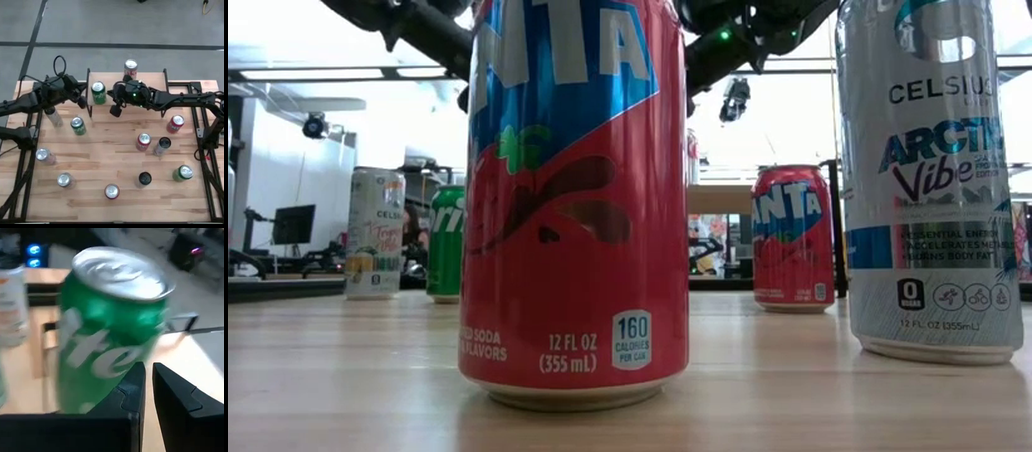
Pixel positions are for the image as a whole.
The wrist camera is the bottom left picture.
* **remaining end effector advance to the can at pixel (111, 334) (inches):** 0.7
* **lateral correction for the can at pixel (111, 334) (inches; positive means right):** -1.0
